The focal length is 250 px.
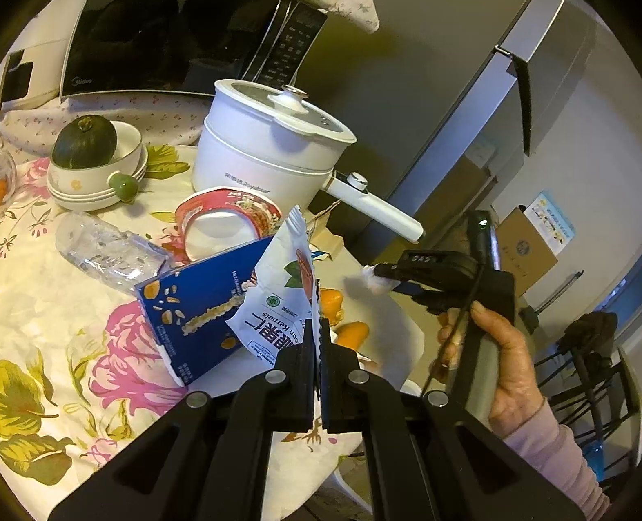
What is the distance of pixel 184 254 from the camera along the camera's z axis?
0.922 feet

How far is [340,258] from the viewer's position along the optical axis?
0.434 m

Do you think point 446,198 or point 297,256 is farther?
point 446,198

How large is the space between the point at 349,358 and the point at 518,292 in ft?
4.112

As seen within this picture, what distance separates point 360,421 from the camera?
6.5 cm

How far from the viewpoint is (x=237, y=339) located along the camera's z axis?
21.8 cm

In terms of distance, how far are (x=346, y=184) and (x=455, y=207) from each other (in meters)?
0.417

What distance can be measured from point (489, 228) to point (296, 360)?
0.757 feet

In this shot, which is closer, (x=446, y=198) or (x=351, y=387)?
(x=351, y=387)

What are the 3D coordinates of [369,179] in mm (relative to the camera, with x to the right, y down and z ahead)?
(108, -182, 537)

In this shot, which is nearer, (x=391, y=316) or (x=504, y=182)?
(x=391, y=316)

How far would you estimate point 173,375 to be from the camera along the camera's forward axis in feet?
0.536

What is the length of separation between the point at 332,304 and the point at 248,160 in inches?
8.00

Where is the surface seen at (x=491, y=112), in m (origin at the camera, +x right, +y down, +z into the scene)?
(0.310, -0.271, 0.320)

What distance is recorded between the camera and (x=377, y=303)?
1.298 feet

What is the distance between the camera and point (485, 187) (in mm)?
696

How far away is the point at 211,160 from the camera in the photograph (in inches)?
11.95

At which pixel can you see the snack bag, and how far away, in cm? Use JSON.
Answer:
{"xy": [280, 298], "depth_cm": 13.9}
